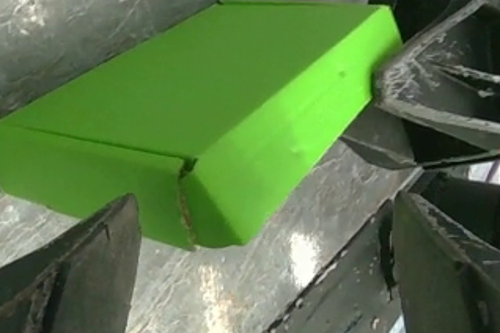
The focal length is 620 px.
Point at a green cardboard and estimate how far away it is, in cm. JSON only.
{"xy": [208, 120], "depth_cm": 16.4}
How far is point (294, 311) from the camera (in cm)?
37.0
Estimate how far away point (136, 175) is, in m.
0.155
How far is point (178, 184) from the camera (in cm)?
14.8
